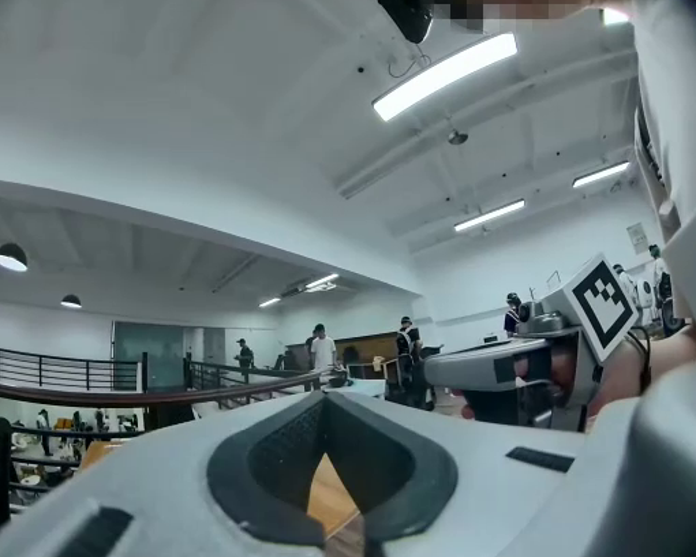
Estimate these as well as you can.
**Depth estimate for point (431, 374), please. (Unit: m)**
Roughly 0.16 m from the viewpoint.

**what's the gap in depth from point (270, 206) to point (452, 305)
(Unit: m)**
I'd say 2.86 m.

**Guess how far point (382, 275) is from the lens. (Unit: m)**
Its depth is about 3.64 m.

**I'd like to know the distance between point (476, 134) and point (386, 142). (Unit: m)**
Estimated: 1.38 m.

**What's the z-distance of point (476, 134) from the camera? (Unit: m)**
Close to 2.53 m.

**Guess how far point (479, 135) is from the lens. (Unit: m)**
2.55 m from the camera.

**Please tell me the depth of point (386, 142) as seen from the camera. (Unit: m)**
The camera is 2.69 m from point (386, 142).

**Roughly how far is point (382, 275) from point (270, 206) in the actual scene? (Unit: m)**
I get 2.24 m.

